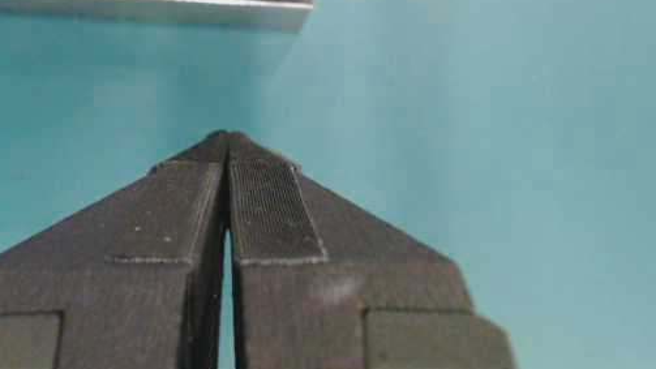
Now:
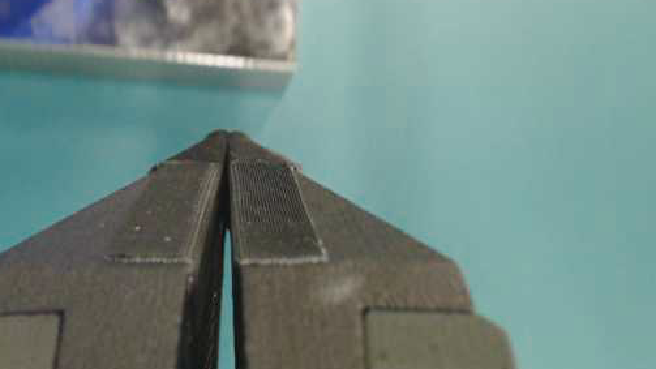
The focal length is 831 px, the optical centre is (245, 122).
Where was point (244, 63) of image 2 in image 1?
[257, 5]
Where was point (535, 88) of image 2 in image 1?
[565, 21]
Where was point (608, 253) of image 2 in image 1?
[635, 195]
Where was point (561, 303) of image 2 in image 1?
[585, 246]
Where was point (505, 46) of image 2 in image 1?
out of view
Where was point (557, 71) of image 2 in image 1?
[589, 3]
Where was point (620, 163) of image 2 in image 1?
[651, 100]
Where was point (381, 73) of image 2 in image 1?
[402, 9]
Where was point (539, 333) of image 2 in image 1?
[561, 277]
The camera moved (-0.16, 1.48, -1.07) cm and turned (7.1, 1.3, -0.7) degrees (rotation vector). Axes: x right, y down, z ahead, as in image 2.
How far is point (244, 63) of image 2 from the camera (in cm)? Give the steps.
Match in image 1: (257, 5)
Lens distortion: small
Corrected for the turn = (257, 5) rotated by (-7.1, -1.3, 0.7) degrees = (239, 109)
Parallax in y = 109 − 63 = 46 px
Pixels from centre = 109 − 122 = -13 px
Depth = (focal length × move down − pixels from centre × move ahead) ÷ parallax = (831 × 1.48 − (-13) × (-1.07)) ÷ 46 = (1229.88 − 13.91) ÷ 46 = 1215.97 ÷ 46 = 26.4 cm
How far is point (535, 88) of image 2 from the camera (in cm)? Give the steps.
Match in image 1: (565, 21)
Lens distortion: small
Corrected for the turn = (565, 21) rotated by (-7.1, -1.3, 0.7) degrees = (542, 129)
Parallax in y = 129 − 88 = 41 px
Pixels from centre = 129 − 122 = 7 px
Depth = (focal length × move down − pixels from centre × move ahead) ÷ parallax = (831 × 1.48 − 7 × (-1.07)) ÷ 41 = (1229.88 − (-7.49)) ÷ 41 = 1237.37 ÷ 41 = 30.2 cm
